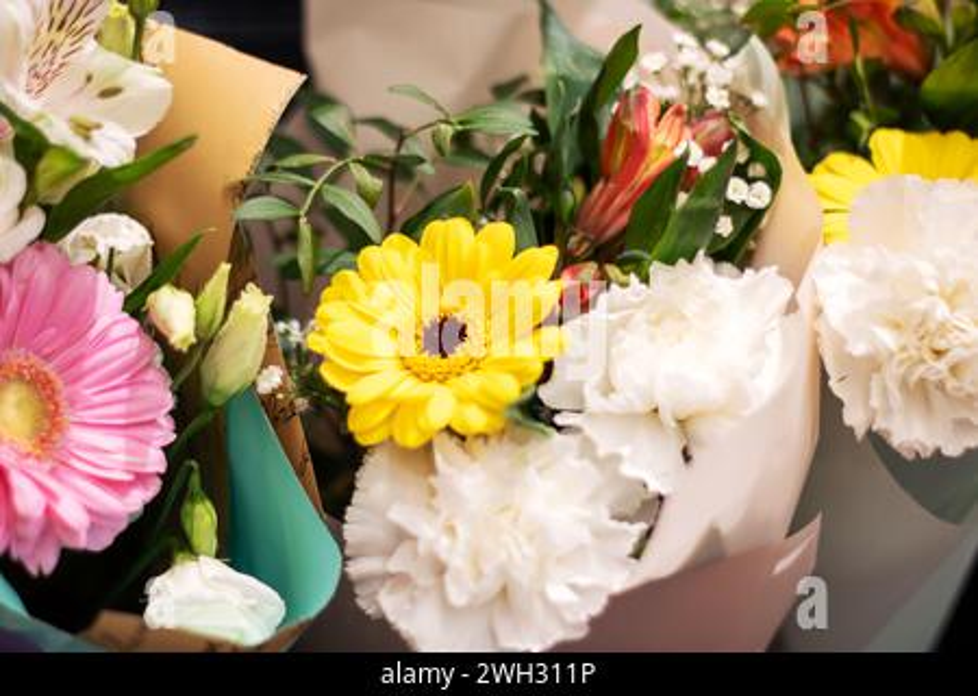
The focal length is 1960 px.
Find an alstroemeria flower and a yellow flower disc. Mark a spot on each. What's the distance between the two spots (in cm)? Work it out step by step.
Alstroemeria flower: at (631, 162), depth: about 63.2 cm
Yellow flower disc: at (437, 331), depth: about 57.7 cm
Gap across the image: about 8.2 cm
Depth gap = 63.2 - 57.7 = 5.5 cm
Straight-line distance = sqrt(gap across the image^2 + depth gap^2) = sqrt(8.2^2 + 5.5^2) = 9.9 cm
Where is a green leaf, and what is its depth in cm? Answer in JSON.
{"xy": [107, 188], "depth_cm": 54.9}
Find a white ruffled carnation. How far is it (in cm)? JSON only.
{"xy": [487, 542], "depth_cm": 54.6}
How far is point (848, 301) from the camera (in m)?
0.60
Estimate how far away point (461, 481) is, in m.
0.55
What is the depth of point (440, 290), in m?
0.58
